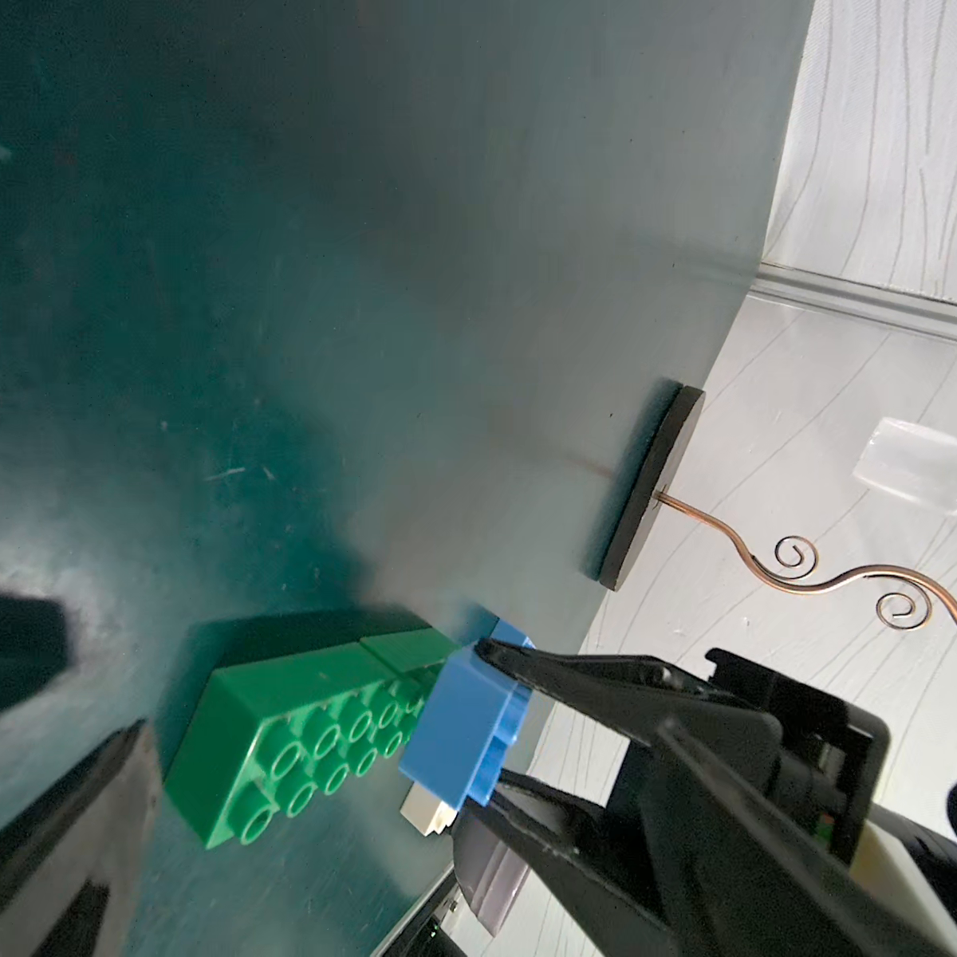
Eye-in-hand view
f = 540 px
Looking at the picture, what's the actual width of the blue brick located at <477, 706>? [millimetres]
About 28 millimetres, judging by the image.
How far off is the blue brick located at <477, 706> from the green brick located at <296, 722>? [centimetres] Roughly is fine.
That's roughly 5 centimetres.
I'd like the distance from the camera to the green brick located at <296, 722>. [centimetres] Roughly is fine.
The depth is 13 centimetres.
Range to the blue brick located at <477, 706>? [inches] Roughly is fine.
Depth: 6 inches.
